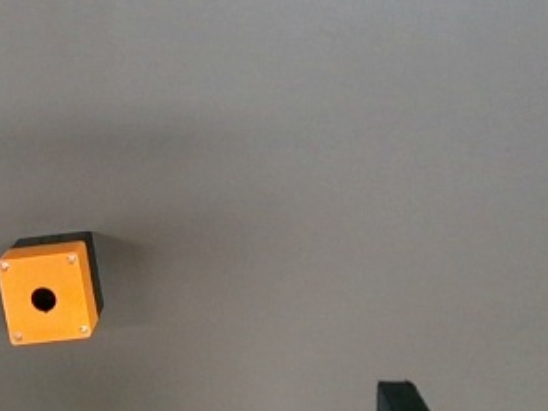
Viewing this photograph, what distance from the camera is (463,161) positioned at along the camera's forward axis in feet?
2.157

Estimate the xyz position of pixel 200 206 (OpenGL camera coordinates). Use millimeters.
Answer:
(-68, 0, -657)

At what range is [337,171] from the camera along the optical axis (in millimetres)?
654

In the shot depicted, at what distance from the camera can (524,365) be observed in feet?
2.337

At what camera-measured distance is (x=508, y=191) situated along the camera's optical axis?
2.186 ft

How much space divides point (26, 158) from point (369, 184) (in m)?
0.312

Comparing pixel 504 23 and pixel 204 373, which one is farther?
pixel 204 373

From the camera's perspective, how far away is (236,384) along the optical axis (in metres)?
0.705

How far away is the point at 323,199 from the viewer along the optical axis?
660 millimetres

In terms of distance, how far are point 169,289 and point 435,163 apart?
27.0cm

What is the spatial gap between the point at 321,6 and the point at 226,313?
296 millimetres

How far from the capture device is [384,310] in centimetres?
69.1

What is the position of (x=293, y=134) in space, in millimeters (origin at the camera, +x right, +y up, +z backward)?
(17, 65, -643)

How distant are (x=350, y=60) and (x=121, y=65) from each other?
20.3cm

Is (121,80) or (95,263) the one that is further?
(95,263)

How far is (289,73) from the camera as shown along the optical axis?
628 mm

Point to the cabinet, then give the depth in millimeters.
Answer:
[49, 291], 621 millimeters
